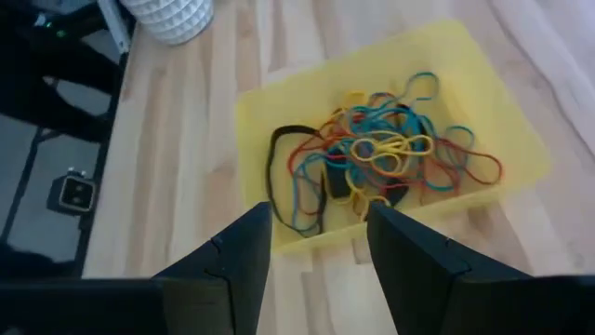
Prompt: Please say if the bin near (278, 102) is on the left or right of the tool. Tell me briefly.
Response: From what I can see, left.

Prompt: How far must the jaws travel forward to reach the level of the bin near (278, 102), in millimetres? Tell me briefly.
Response: 323 mm more.

